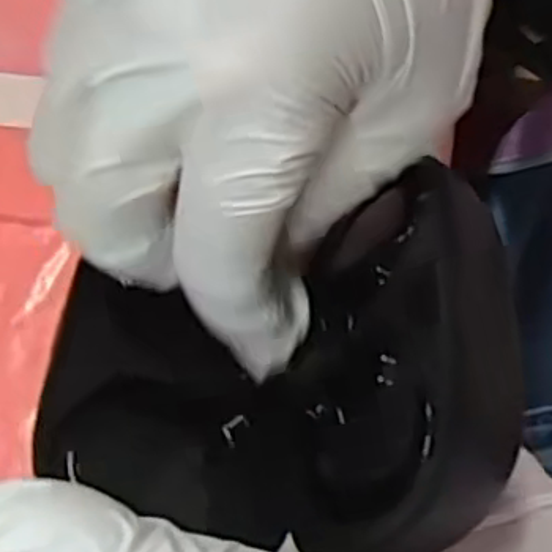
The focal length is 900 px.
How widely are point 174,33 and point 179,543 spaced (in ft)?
0.293

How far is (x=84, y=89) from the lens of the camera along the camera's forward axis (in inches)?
6.85

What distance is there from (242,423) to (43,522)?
2.24 inches

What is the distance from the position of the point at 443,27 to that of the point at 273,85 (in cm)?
3.9

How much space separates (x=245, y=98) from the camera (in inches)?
6.14

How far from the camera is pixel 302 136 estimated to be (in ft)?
0.527

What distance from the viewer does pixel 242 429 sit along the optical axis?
0.670ft

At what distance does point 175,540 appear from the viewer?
0.163 metres

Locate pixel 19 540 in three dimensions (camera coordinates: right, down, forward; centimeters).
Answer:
(-4.1, 4.3, 15.6)

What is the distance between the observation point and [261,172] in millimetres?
162

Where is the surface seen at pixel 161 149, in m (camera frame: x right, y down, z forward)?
(-0.022, -0.024, 0.172)

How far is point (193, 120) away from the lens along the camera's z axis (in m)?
0.160

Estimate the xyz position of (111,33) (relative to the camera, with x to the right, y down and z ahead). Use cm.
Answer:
(-3.1, -4.6, 16.8)

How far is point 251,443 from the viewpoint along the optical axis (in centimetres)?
20.3

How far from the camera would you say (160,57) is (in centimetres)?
16.1

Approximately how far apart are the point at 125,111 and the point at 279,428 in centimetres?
8.0

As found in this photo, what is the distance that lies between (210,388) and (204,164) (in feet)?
0.208
